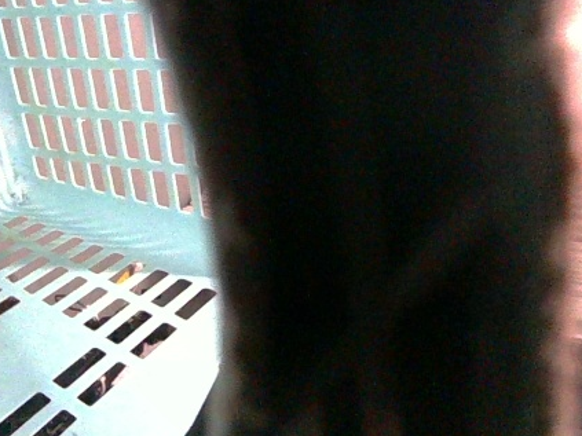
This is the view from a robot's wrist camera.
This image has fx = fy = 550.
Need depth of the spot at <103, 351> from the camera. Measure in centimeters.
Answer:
24.0cm
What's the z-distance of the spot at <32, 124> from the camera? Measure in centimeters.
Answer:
31.7cm
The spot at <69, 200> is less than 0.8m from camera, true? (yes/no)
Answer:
yes
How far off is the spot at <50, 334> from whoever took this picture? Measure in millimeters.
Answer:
248mm
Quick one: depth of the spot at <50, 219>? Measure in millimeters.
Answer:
308mm
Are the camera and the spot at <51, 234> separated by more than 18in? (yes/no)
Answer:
no
